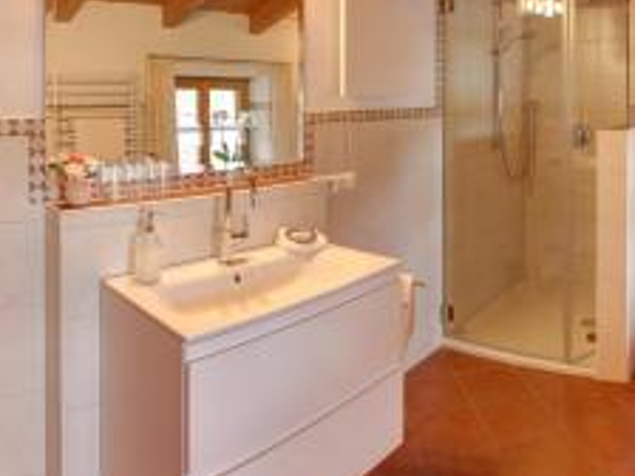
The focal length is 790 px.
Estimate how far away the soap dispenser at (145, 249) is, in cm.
222.9
